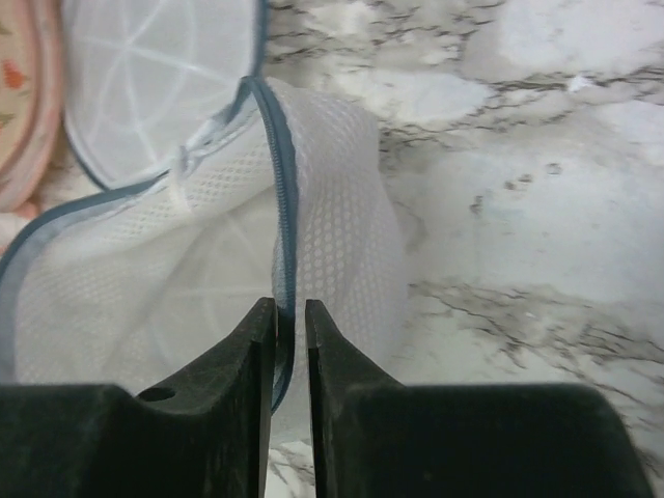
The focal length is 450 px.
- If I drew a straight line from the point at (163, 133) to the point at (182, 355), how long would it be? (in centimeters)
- Looks like 12.8cm.
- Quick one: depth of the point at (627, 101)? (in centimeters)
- 19.5cm.
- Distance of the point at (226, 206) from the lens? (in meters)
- Somewhere near 0.203m.
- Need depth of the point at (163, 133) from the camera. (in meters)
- 0.242m from the camera.
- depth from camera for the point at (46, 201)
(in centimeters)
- That's 31.4cm.
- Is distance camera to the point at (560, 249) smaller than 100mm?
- Nope
